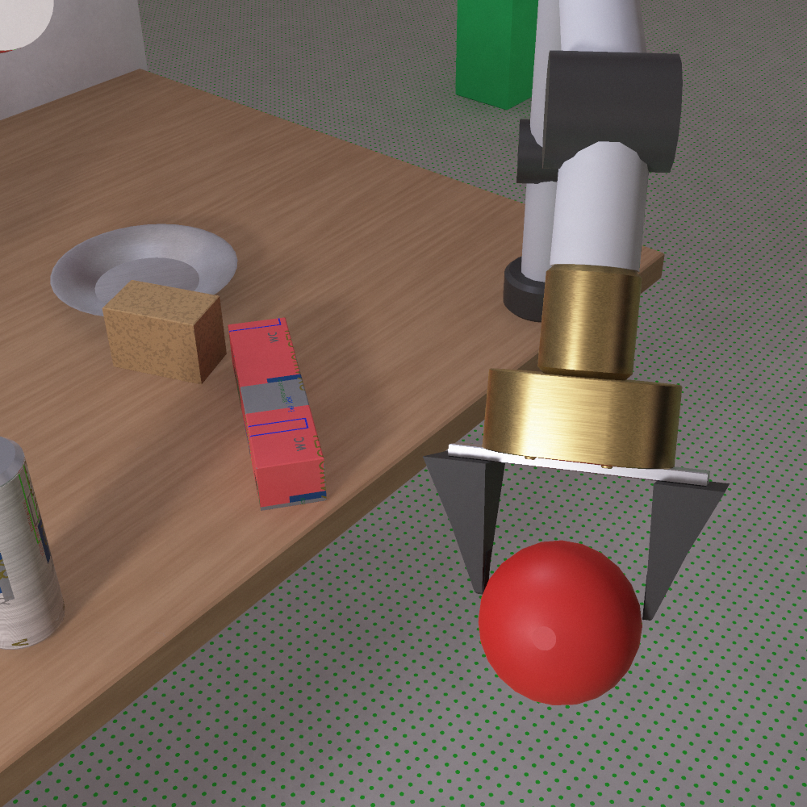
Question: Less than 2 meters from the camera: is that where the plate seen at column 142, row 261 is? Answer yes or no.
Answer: yes

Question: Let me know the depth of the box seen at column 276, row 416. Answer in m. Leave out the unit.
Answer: 0.827

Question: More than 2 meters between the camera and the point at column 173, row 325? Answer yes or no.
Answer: no

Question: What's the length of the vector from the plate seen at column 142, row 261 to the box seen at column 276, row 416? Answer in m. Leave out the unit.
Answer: 0.329

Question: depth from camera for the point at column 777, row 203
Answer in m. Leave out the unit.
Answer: 2.580

